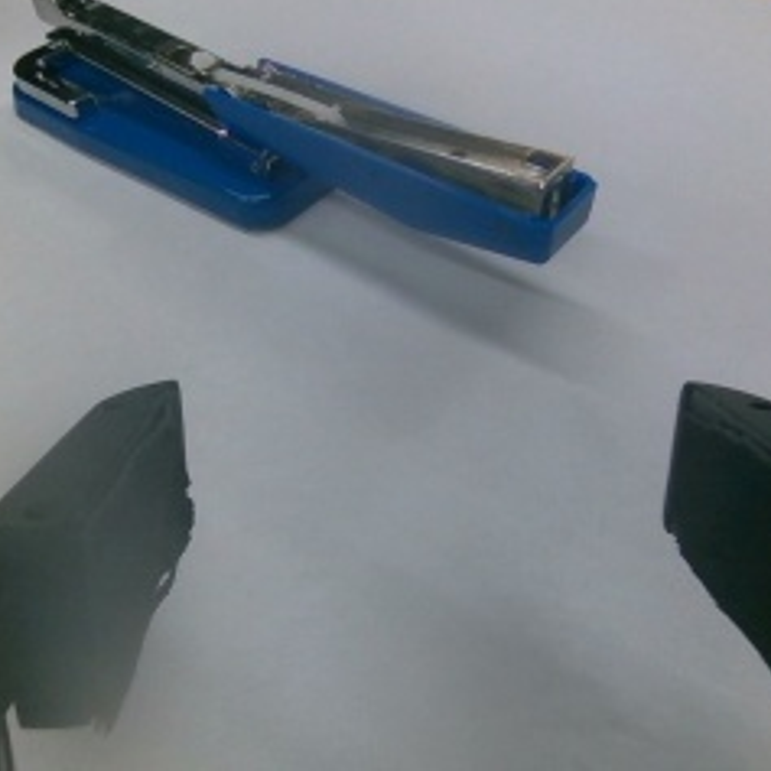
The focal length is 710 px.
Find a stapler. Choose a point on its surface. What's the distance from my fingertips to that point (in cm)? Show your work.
Where the fingertips would meet: pixel (419, 421), depth ≈ 11.2 cm
Stapler: pixel (245, 138), depth ≈ 20.7 cm
Forward = object depth − fingertip depth = 20.7 − 11.2 = 9.5 cm
Right of the fingertips ≈ -4.3 cm
Down from the fingertips ≈ -7.7 cm
Distance = √(forward² + right² + down²) = √(9.5² + (-4.3)² + (-7.7)²) = 13.0 cm
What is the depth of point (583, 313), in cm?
18.4
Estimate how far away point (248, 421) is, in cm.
16.7
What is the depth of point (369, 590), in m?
0.139
